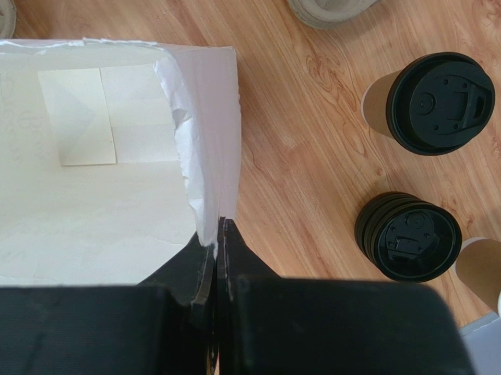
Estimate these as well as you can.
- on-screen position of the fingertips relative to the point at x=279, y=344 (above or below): Above.
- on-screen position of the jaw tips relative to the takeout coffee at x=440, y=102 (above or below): Below.
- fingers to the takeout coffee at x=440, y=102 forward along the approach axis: 15.4 centimetres.
